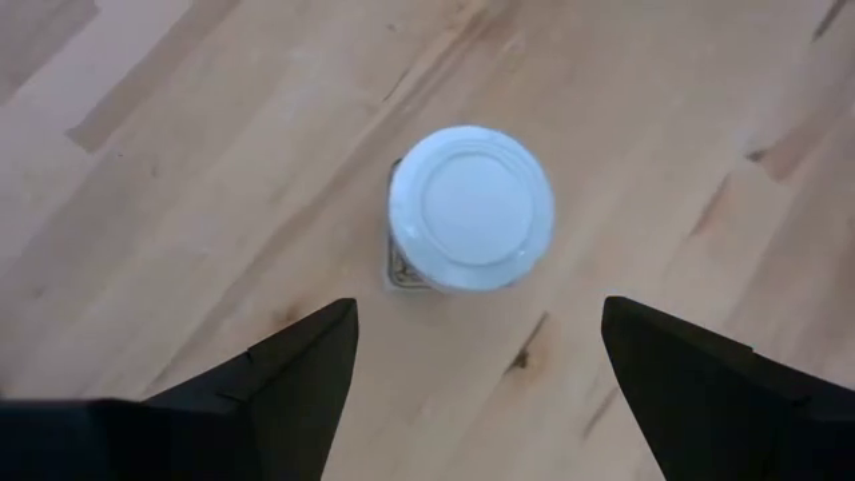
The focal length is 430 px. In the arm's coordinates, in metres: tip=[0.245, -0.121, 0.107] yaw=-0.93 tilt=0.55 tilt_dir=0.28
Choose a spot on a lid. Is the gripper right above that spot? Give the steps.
Lid: pixel (470, 193)
Spot straight below the gripper: (401, 318)
Error right in the image ~ 0.004 m
Error up in the image ~ 0.038 m
Image right, in the arm's axes = (cos(yaw), sin(yaw)) = (cos(-0.93), sin(-0.93)) = (0.598, -0.802)
Image up, in the arm's axes = (-sin(yaw), cos(yaw)) = (0.802, 0.598)
Move = error right * image right + error up * image up = 0.004 * (0.598, -0.802) + 0.038 * (0.802, 0.598) = (0.033, 0.020) m
New position = tip + move = (0.245, -0.121) + (0.033, 0.020) = (0.278, -0.101) m
Distance to move = sqrt(0.033**2 + 0.020**2) = 0.039 m
Lined up (within 0.02 m)? 0.039 >= 0.02, so no
